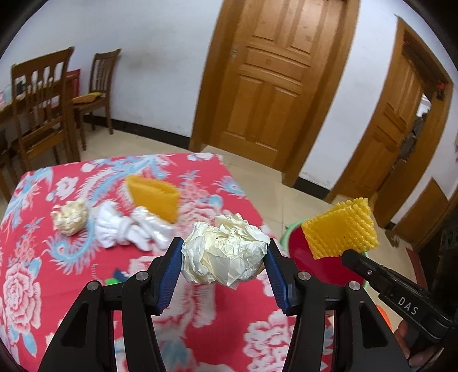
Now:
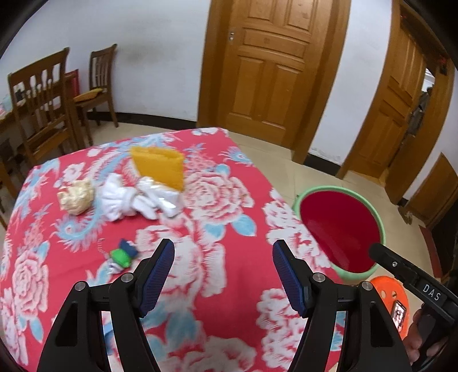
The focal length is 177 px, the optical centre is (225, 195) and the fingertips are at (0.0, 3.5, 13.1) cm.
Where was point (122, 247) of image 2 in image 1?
[116, 277]
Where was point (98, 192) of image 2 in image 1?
[91, 214]
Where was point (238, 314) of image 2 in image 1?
[226, 343]
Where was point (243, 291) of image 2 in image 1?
[231, 323]
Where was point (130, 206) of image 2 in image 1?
[124, 237]
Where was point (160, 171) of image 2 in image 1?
[155, 203]
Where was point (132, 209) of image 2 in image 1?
[126, 240]
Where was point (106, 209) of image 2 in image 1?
[100, 236]
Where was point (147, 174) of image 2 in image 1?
[142, 204]
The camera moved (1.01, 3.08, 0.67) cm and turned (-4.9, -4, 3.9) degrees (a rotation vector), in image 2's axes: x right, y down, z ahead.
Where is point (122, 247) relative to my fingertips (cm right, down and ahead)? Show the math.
Match in image 1: (116, 277)
Lens distortion: too large to triangulate
Estimated depth ≈ 17.9 cm
Right of the camera ≈ -12.1 cm
Down from the camera ≈ 6.2 cm
From the fingertips = (right, down, depth) - fingertips = (-12.1, 6.2, 17.9) - (0.0, 3.5, 13.1) = (-12.1, 2.7, 4.8) cm
If I closed now, would that point be between the fingertips? no
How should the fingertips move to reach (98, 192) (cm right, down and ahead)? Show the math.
Match in image 1: (91, 214)
Lens distortion: too large to triangulate
Estimated depth ≈ 25.1 cm
Right of the camera ≈ -22.1 cm
Down from the camera ≈ -0.5 cm
From the fingertips = (right, down, depth) - fingertips = (-22.1, -0.5, 25.1) - (0.0, 3.5, 13.1) = (-22.1, -4.0, 12.0) cm
If I closed now, would that point be between the fingertips? no
